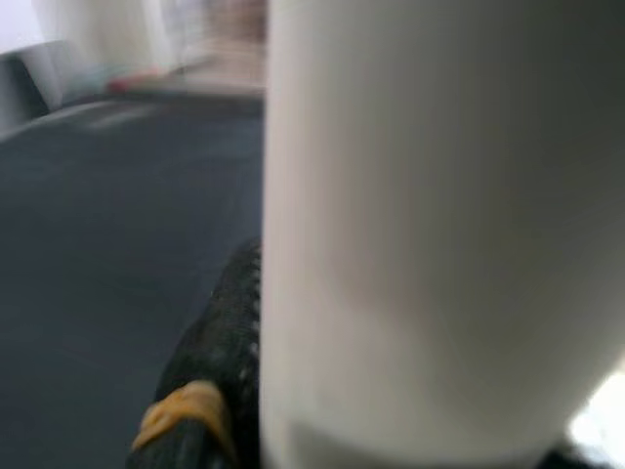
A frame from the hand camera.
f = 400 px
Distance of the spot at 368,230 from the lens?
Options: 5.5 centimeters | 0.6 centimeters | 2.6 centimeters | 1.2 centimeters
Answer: 5.5 centimeters
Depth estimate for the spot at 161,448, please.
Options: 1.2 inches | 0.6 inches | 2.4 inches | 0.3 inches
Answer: 2.4 inches
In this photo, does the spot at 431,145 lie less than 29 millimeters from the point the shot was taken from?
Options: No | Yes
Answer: No
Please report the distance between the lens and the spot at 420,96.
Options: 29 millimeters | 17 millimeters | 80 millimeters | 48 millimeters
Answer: 48 millimeters
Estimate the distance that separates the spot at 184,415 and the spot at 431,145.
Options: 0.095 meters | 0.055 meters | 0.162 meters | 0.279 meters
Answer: 0.055 meters
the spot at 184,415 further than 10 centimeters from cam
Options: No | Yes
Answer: No
